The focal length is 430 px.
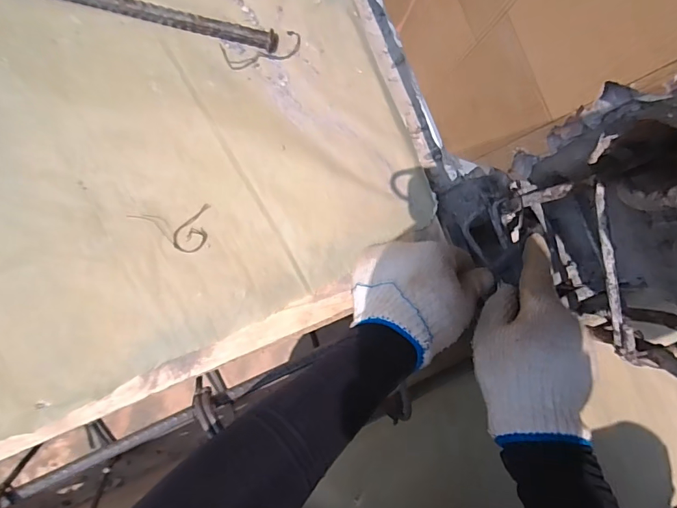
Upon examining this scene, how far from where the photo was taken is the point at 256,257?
43.8cm

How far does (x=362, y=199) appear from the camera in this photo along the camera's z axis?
0.45m

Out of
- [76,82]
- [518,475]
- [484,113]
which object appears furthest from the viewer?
[76,82]

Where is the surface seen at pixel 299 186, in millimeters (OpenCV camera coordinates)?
(-41, -72, 443)

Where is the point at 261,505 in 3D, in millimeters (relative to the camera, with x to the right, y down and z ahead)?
(-46, 151, 271)

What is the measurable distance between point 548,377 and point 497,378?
3.6cm

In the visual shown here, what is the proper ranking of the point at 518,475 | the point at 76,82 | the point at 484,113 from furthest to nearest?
1. the point at 76,82
2. the point at 518,475
3. the point at 484,113

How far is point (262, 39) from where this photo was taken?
0.43m

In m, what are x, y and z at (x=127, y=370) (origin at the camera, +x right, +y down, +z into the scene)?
(-0.205, 0.112, 0.429)

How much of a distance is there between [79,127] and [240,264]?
20.7 centimetres

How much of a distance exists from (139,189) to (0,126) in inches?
5.43

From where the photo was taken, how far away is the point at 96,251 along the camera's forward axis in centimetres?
42.5

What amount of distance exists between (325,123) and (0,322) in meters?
0.37

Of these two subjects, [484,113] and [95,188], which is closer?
[484,113]

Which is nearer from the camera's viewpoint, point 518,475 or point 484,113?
point 484,113

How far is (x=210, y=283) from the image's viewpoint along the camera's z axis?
435mm

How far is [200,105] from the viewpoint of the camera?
1.416 feet

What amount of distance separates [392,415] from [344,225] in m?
0.19

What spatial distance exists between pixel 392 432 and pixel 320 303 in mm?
157

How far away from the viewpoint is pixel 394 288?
36.0 cm

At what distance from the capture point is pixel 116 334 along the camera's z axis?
429mm

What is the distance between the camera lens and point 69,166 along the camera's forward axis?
16.53 inches

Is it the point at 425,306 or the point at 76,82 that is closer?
the point at 425,306
